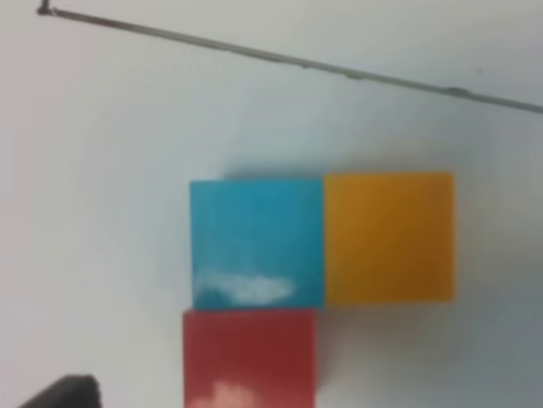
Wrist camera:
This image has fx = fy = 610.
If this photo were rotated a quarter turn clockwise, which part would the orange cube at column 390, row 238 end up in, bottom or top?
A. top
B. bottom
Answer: B.
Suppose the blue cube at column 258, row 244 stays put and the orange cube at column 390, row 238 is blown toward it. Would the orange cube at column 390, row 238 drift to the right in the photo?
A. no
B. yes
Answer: A.
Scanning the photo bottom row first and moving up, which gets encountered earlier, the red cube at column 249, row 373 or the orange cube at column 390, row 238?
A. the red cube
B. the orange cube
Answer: A.
